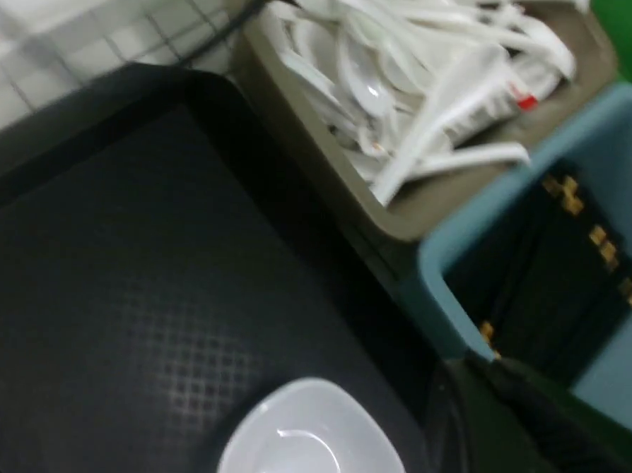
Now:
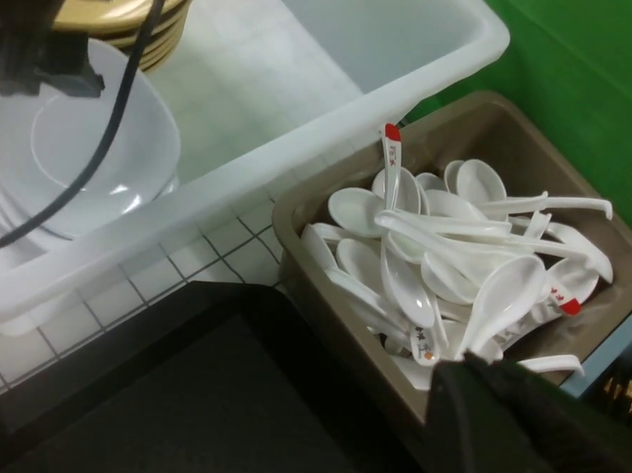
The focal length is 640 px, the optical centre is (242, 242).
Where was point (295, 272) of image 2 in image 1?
[248, 58]
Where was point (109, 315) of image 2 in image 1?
[41, 96]
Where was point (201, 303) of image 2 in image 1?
[142, 87]
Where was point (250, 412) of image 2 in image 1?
[195, 203]
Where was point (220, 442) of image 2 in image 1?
[164, 231]
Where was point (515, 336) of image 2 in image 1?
[467, 131]
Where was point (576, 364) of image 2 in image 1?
[523, 154]
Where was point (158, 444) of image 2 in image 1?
[99, 231]
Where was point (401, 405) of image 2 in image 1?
[349, 194]
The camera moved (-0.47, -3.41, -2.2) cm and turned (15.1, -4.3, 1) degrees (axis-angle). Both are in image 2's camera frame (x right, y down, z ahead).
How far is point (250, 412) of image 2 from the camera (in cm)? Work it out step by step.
Same point in image 1: (195, 203)
Lens distortion: small
Corrected for the turn = (195, 203) rotated by (-15.1, 4.3, -1) degrees = (244, 374)
Parallax in y = 374 - 412 = -38 px
Pixels from centre = 374 - 242 = 132 px
Depth = (focal length * move down - pixels from centre * move ahead) / parallax = (640 * (-3.41) - 132 * (-2.2)) / (-38) = (-2182.4 - (-290.4)) / (-38) = -1892 / (-38) = 49.8 cm
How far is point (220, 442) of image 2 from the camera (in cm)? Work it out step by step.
Same point in image 1: (164, 231)
Lens distortion: small
Corrected for the turn = (164, 231) rotated by (-15.1, 4.3, -1) degrees = (212, 404)
Parallax in y = 404 - 442 = -38 px
Pixels from centre = 404 - 242 = 162 px
Depth = (focal length * move down - pixels from centre * move ahead) / parallax = (640 * (-3.41) - 162 * (-2.2)) / (-38) = (-2182.4 - (-356.4)) / (-38) = -1826 / (-38) = 48.1 cm
